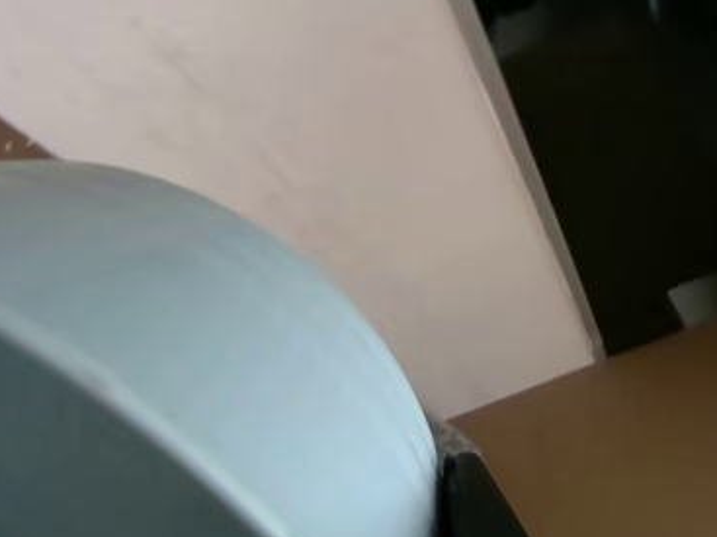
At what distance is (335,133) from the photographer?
1.985 feet

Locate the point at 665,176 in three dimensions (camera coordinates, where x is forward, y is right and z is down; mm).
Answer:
(849, 433, -130)

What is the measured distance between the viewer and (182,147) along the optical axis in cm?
58.3

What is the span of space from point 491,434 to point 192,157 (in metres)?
0.879

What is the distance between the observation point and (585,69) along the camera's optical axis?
2.160 ft

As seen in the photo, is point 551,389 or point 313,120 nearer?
point 313,120

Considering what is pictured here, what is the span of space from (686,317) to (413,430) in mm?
1222

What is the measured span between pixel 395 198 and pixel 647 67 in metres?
0.323

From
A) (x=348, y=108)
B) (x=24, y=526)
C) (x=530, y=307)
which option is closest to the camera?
(x=24, y=526)

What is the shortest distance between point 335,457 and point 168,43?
1.604 feet

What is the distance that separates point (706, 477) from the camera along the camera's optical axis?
1021 mm

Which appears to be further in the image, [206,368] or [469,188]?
[469,188]

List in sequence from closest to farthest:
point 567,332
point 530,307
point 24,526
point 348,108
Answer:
point 24,526 < point 348,108 < point 530,307 < point 567,332

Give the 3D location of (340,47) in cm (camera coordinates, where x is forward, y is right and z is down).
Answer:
(53.1, -1.3, -18.4)

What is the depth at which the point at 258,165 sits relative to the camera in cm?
61.8

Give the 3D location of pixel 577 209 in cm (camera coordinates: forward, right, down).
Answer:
(85.2, 30.4, -8.2)

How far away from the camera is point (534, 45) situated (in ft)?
2.017

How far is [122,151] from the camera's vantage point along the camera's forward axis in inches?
22.54

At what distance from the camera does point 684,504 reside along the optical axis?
1.019 metres

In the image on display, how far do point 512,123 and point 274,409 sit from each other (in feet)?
2.070

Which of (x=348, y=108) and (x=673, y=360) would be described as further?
(x=673, y=360)

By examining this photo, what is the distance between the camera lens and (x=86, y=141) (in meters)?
0.559

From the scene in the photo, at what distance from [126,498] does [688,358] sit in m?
1.202
